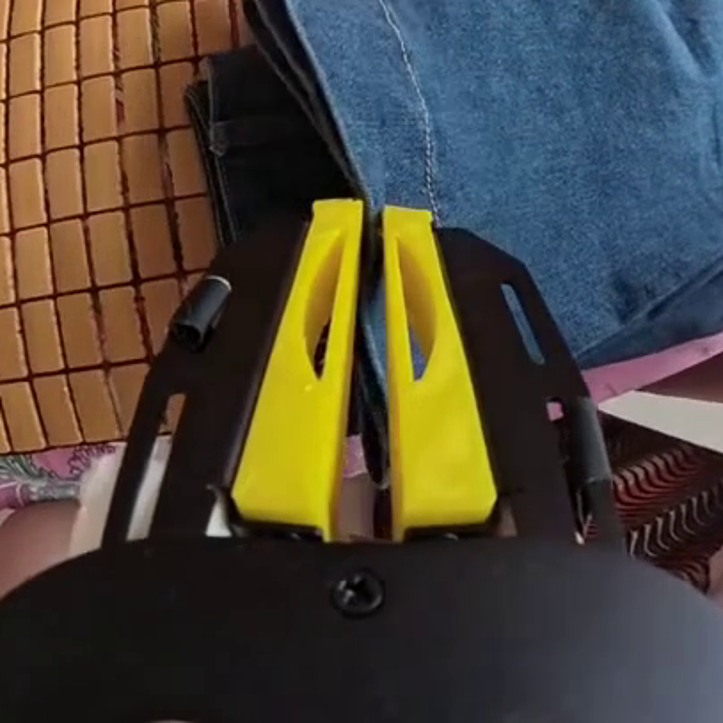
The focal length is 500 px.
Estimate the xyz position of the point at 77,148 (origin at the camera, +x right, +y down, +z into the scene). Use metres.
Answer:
(-0.148, -0.099, 0.215)

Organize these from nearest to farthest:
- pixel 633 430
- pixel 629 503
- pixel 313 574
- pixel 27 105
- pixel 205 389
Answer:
pixel 313 574
pixel 205 389
pixel 27 105
pixel 629 503
pixel 633 430

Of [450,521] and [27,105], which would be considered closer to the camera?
[450,521]

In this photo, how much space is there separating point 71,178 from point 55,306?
2.54 inches

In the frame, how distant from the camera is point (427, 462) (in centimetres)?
7.4

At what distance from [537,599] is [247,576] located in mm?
33

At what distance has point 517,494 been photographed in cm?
6.9

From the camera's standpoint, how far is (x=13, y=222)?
21.5 cm

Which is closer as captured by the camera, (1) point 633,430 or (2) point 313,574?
(2) point 313,574

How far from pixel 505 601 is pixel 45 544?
283mm

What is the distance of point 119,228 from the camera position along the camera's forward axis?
8.77 inches

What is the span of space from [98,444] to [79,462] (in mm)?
21

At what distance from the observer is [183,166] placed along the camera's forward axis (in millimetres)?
223

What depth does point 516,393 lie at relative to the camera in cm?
8.0

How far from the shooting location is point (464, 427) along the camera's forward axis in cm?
7.7

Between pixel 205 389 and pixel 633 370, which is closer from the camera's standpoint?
pixel 205 389

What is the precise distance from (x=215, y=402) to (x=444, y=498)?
37mm

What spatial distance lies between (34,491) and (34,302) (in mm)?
117

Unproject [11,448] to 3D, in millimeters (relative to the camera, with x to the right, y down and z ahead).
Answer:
(-179, 58, 230)

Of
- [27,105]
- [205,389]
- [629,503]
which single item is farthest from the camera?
[629,503]

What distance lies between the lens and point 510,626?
5.4 cm

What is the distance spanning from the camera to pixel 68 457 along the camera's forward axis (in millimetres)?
241

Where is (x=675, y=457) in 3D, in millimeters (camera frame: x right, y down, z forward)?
(311, 116, 456)
